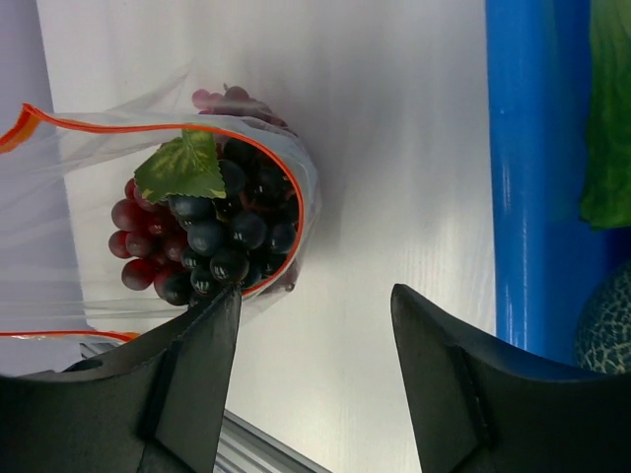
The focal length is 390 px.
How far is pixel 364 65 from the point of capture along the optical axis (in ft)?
0.979

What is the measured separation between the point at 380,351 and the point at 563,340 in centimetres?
19.4

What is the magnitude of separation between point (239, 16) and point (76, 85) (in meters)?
0.372

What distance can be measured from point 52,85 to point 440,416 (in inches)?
30.87

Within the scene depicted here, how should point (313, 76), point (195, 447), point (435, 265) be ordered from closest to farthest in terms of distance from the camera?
point (195, 447), point (435, 265), point (313, 76)

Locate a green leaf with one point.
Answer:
(184, 168)

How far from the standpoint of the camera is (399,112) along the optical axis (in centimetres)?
28.9

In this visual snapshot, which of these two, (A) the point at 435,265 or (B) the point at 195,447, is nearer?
(B) the point at 195,447

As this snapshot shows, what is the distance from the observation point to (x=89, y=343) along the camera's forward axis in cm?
76.4

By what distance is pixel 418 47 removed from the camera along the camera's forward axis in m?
0.271

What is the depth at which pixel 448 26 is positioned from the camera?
0.843 feet

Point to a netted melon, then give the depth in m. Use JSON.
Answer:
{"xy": [606, 325], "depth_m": 0.160}

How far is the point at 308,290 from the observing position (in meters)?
0.380

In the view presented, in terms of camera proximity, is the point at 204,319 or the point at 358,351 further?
the point at 358,351

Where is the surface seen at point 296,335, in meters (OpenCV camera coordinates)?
(-0.024, 0.099, 0.404)

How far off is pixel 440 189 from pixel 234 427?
418mm

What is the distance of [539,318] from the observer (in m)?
0.148

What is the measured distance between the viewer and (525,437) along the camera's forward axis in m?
0.057

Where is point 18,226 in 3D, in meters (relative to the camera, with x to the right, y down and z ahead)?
(-0.527, -0.026, 0.667)
